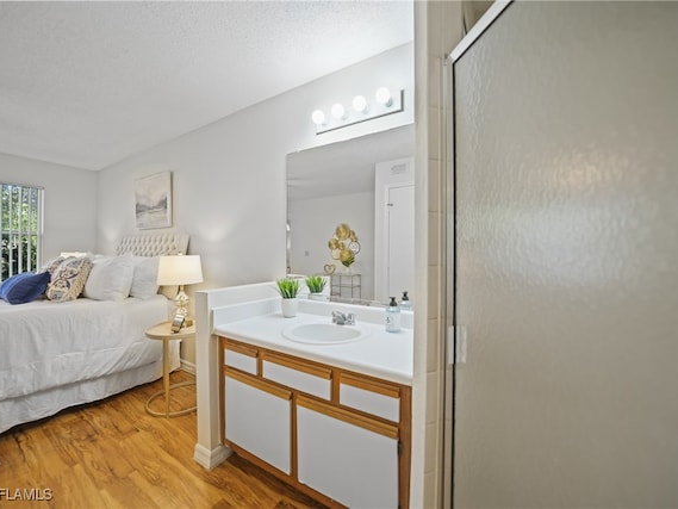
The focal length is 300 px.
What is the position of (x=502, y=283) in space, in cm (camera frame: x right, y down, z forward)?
(36, 6, 64)

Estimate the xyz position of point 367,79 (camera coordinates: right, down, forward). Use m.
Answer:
(0.18, -1.08, 1.83)

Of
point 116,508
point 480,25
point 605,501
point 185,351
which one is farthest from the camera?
point 185,351

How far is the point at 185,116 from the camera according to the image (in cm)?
266

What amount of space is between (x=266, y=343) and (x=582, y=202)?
4.31 feet

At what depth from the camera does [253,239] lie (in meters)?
2.44

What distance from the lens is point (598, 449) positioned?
17.4 inches

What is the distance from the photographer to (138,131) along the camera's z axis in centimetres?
303

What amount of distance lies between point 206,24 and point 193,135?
5.10 ft

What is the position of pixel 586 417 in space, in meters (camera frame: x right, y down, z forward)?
(0.40, 0.26, 0.46)

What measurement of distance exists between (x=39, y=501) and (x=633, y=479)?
233 centimetres

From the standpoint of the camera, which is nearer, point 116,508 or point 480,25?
point 480,25

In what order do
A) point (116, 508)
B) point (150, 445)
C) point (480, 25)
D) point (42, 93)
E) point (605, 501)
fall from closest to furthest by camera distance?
point (605, 501)
point (480, 25)
point (116, 508)
point (150, 445)
point (42, 93)

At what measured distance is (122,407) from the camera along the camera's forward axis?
7.78 feet

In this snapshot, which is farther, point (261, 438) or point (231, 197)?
point (231, 197)

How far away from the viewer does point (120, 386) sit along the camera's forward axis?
2.53 m

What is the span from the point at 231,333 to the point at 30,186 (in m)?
4.30

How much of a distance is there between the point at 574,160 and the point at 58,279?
11.2ft

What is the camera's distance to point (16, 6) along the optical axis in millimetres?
1521

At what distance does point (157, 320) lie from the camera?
9.05 ft

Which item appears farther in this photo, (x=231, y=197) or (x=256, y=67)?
(x=231, y=197)

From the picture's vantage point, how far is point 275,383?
1416 mm

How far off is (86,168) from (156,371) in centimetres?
335
